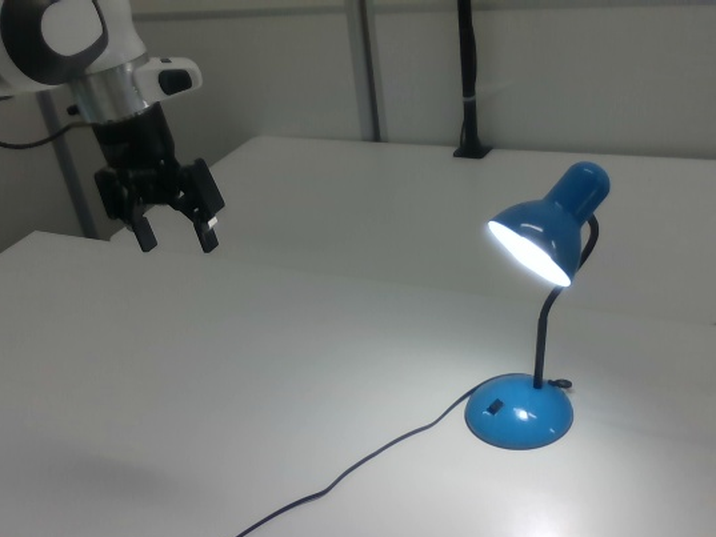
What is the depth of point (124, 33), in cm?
79.4
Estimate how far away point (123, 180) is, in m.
0.895
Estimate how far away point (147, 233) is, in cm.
94.8
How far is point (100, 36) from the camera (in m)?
0.746
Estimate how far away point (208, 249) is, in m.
0.904
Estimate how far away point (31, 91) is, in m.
0.735
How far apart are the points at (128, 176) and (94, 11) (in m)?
0.195
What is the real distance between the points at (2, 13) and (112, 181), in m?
0.256
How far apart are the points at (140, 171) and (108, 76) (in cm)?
11.5
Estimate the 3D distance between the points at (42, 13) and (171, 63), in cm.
15.7
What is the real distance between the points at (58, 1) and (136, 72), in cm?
11.4
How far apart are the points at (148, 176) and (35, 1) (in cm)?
22.5
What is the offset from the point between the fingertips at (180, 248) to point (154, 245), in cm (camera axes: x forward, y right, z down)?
2.3, -3.7, -0.5
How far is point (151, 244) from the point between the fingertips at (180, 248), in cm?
4.4
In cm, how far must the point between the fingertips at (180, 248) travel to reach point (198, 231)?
5.5
